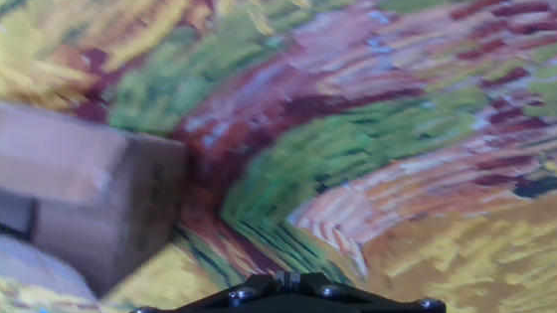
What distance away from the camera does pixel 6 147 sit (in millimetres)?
291

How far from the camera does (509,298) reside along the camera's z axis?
0.423 metres

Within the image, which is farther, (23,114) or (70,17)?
(70,17)

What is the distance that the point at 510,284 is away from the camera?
1.389 feet

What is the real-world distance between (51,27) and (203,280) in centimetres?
28.9

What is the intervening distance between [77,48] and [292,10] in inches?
8.41

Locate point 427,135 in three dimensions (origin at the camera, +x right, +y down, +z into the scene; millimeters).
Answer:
(143, -20, 428)

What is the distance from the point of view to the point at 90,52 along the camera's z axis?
44.8 cm

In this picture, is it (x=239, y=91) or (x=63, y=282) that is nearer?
(x=63, y=282)

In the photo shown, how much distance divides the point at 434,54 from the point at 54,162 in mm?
337

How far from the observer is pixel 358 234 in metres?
0.433

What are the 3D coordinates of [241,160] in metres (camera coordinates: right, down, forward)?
(-0.036, 0.004, 0.439)

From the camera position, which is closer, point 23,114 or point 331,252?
point 23,114

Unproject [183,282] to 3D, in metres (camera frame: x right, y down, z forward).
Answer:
(-0.092, 0.123, 0.443)

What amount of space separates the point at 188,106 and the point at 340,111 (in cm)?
14.8

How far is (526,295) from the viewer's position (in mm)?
422

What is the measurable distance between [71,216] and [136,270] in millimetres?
76

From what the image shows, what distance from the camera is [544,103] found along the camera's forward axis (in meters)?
0.422

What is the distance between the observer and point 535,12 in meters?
0.422

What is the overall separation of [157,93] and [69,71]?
0.293ft

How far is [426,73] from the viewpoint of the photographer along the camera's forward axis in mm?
428
